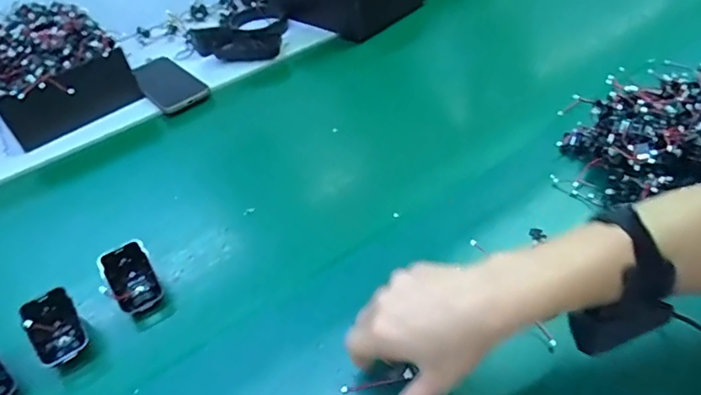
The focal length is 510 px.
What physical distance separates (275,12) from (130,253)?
0.593m

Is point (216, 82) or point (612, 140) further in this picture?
point (216, 82)

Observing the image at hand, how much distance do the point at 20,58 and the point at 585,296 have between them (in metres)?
0.752

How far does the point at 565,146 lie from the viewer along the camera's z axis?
58.5cm

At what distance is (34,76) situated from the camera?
2.207 ft

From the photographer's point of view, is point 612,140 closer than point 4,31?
Yes

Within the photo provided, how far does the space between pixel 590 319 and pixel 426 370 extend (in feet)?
0.414

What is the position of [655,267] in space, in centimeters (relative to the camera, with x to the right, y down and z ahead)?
(20.2, 4.6, 34.0)

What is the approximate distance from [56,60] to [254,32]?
0.305 metres

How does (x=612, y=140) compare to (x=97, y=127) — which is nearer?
(x=612, y=140)

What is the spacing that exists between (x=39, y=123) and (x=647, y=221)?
0.705m

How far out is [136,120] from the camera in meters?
0.745

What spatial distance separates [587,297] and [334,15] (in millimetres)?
648

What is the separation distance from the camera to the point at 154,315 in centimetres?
51.0

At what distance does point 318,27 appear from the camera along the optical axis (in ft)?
2.902

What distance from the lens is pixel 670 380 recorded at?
1.377ft

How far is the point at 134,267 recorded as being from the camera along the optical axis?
0.518 metres

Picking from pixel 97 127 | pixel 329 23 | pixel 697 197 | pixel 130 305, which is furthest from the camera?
pixel 329 23

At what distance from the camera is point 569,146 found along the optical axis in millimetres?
583

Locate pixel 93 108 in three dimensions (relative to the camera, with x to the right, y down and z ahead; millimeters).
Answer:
(-350, -122, 701)

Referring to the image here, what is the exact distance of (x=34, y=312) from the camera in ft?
1.562

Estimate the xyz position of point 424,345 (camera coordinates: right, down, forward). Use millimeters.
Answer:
(50, 101, 348)

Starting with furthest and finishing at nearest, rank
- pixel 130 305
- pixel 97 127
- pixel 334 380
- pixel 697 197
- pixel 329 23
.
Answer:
1. pixel 329 23
2. pixel 97 127
3. pixel 130 305
4. pixel 334 380
5. pixel 697 197
